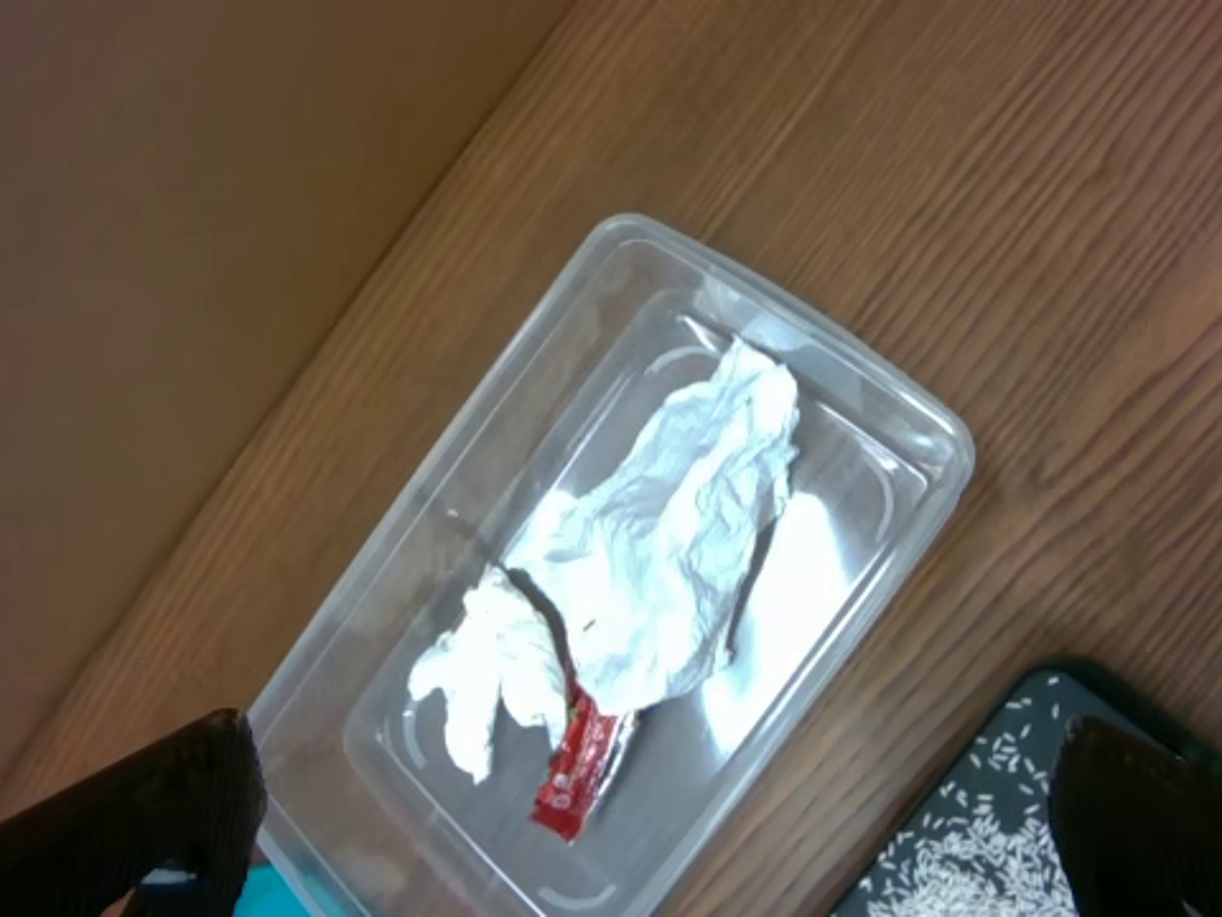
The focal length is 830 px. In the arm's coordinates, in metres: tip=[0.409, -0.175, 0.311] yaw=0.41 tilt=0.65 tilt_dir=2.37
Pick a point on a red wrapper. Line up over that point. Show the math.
Red wrapper: pixel (584, 767)
Going straight down, the gripper lands at: (837, 633)
Gap right in the picture ≈ -0.116 m
Gap up in the picture ≈ -0.064 m
Picture right, in the arm's axes = (cos(yaw), sin(yaw)) = (cos(0.41), sin(0.41)) = (0.917, 0.399)
Picture up, in the arm's axes = (-sin(yaw), cos(yaw)) = (-0.399, 0.917)
Move = gap right × picture right + gap up × picture up = -0.116 × (0.917, 0.399) + (-0.064) × (-0.399, 0.917) = (-0.081, -0.105) m
Target = tip + move = (0.409, -0.175) + (-0.081, -0.105) = (0.328, -0.280) m
Distance to move = √((-0.081)² + (-0.105)²) = 0.133 m
Lined up before the move (within 0.02 m)? 0.133 ≥ 0.02, so no
